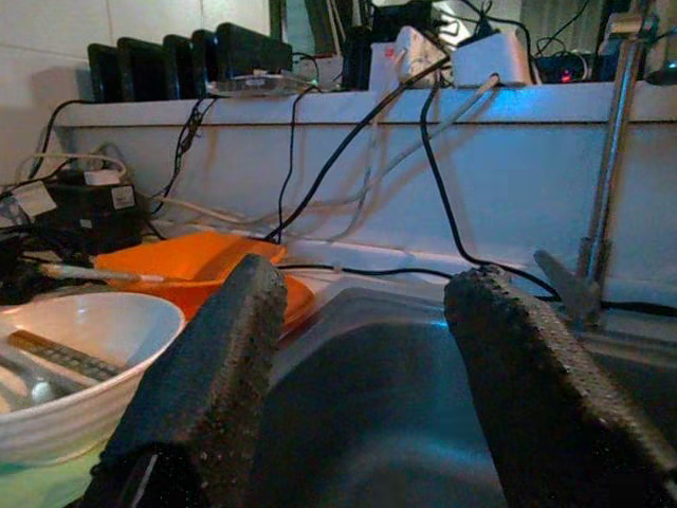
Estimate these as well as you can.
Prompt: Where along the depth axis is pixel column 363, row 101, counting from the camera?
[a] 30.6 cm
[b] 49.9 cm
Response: b

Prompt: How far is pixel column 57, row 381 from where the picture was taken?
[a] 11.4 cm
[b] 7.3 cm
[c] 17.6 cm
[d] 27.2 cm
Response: d

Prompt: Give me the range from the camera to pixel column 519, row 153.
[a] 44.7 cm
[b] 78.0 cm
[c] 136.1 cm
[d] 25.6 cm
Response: a

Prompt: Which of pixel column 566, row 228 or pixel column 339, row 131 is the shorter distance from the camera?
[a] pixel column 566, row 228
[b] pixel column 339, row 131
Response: a

